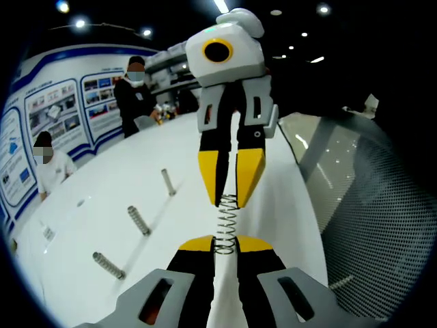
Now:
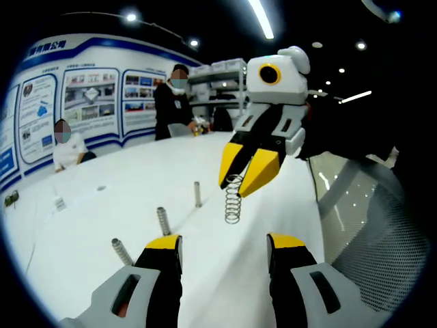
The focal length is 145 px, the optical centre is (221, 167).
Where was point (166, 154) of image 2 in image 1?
[135, 149]
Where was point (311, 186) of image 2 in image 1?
[288, 150]
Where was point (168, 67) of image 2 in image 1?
[124, 62]
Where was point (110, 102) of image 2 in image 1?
[73, 114]
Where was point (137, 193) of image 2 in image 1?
[113, 197]
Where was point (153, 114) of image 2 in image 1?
[117, 113]
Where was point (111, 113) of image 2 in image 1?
[77, 124]
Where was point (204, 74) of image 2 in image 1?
[162, 61]
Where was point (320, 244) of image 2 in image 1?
[309, 208]
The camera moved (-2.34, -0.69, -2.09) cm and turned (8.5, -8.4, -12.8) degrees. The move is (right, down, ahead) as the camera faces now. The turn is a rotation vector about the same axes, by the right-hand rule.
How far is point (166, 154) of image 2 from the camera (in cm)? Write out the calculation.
In image 1: (135, 149)
Lens distortion: too large to triangulate
Estimated depth ≈ 74.9 cm
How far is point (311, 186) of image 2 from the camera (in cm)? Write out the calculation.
In image 1: (288, 150)
Lens distortion: too large to triangulate
Estimated depth ≈ 38.5 cm
